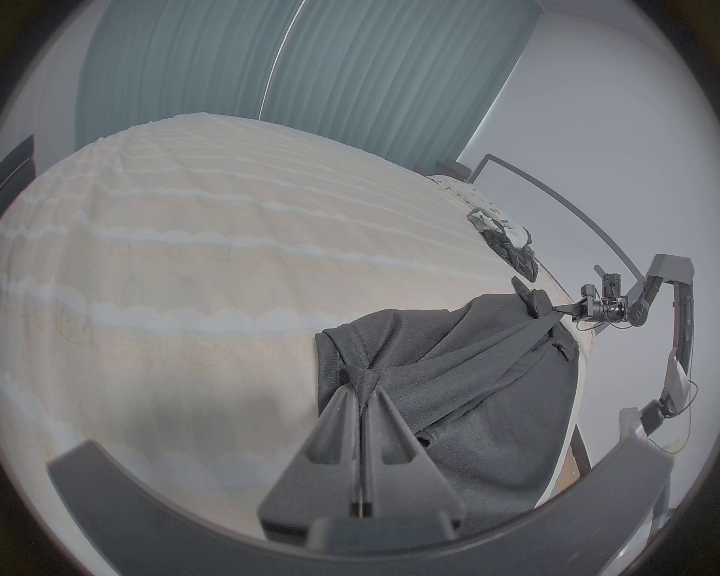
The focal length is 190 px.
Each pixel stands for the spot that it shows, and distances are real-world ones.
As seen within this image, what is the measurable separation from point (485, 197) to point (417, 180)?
748 mm

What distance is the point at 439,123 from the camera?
4.292 feet

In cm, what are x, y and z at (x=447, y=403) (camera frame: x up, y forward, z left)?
(-7.6, 11.0, -5.7)

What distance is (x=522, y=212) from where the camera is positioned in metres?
1.063

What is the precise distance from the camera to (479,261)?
0.386 meters

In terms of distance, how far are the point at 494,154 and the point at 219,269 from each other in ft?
6.828

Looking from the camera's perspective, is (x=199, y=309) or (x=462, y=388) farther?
(x=462, y=388)

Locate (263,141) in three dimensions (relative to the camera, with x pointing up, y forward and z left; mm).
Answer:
(382, 402, 252)

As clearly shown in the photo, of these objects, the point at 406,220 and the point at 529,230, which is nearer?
the point at 406,220

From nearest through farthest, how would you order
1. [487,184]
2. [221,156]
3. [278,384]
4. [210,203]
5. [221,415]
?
[221,415] → [278,384] → [210,203] → [221,156] → [487,184]

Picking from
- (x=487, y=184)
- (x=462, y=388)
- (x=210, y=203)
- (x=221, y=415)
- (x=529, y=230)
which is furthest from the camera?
(x=487, y=184)

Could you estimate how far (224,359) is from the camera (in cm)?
8.7

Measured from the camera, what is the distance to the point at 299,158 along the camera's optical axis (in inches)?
15.32

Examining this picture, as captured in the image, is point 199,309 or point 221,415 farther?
point 199,309

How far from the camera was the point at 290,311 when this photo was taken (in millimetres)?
124

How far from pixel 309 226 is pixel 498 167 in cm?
183.7

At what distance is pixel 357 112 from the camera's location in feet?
3.618

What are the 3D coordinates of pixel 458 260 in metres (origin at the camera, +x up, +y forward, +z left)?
(0.049, 0.323, -0.176)

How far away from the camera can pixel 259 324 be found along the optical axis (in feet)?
0.358

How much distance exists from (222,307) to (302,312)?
0.170 ft

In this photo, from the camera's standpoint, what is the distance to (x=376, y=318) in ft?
0.462

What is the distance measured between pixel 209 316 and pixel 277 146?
1.661 feet

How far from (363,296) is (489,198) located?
1.682 metres
